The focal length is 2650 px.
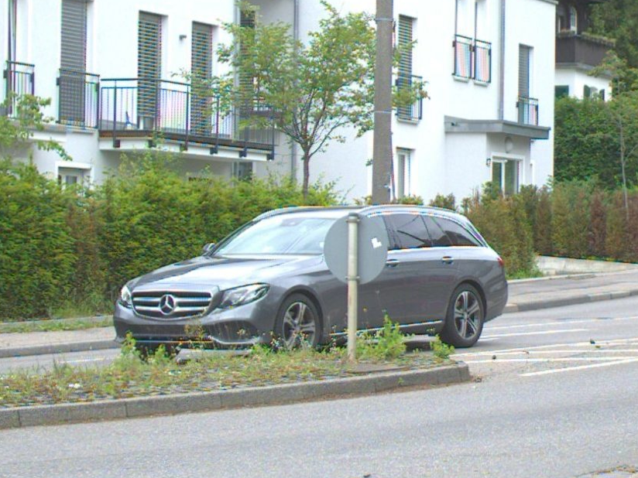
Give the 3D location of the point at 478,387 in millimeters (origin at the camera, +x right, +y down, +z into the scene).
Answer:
(1310, 1218, 21828)

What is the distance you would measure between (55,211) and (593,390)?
14.2 metres

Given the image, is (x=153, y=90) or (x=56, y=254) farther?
(x=153, y=90)

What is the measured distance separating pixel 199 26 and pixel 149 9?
2050 millimetres

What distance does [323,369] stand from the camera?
21099 millimetres

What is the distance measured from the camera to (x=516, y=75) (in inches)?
2580

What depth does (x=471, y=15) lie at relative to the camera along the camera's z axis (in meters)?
62.9

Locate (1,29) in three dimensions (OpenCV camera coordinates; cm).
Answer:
(-539, -355, 4534)

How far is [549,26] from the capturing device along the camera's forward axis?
222ft

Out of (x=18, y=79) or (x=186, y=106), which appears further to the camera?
(x=186, y=106)

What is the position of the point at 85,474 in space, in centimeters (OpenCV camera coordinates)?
(-131, 131, 1491)

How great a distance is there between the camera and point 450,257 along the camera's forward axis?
87.7 ft

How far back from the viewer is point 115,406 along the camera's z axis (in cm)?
1824

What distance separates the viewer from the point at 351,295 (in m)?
25.1

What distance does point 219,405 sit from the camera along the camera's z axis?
62.5ft

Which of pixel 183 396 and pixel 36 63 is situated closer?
pixel 183 396

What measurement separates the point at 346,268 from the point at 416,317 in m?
3.21

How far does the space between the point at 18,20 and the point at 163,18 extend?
5.46 metres

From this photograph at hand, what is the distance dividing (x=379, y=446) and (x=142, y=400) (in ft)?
8.28

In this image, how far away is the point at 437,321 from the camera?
26.1 meters

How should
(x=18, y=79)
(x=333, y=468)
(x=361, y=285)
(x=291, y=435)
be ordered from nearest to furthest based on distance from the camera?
(x=333, y=468) → (x=291, y=435) → (x=361, y=285) → (x=18, y=79)

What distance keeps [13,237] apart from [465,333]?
8.79 m

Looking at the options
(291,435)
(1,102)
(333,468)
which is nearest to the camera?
(333,468)
